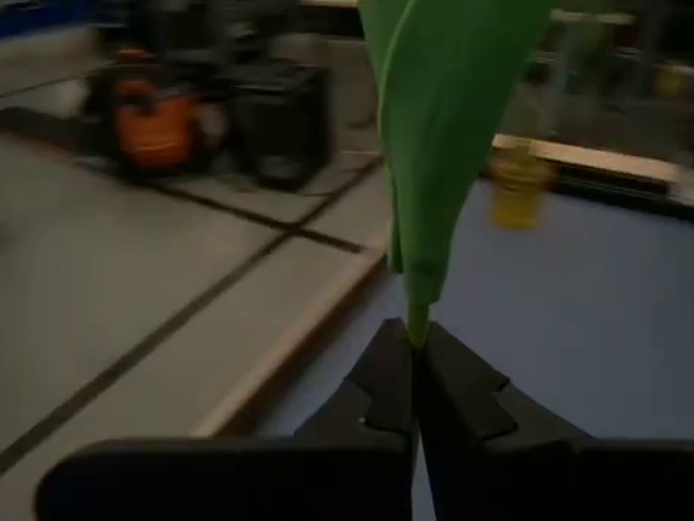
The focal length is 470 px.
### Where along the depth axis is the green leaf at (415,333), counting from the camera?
The green leaf at (415,333) appears at a camera distance of 93 mm.

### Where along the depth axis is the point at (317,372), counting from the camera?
The point at (317,372) appears at a camera distance of 426 mm.

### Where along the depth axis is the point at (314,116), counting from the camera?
The point at (314,116) appears at a camera distance of 2523 mm.

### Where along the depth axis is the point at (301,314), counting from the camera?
The point at (301,314) appears at a camera distance of 1752 mm.

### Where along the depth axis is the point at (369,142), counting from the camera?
The point at (369,142) appears at a camera distance of 3028 mm.

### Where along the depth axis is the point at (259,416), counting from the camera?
The point at (259,416) appears at a camera distance of 386 mm.

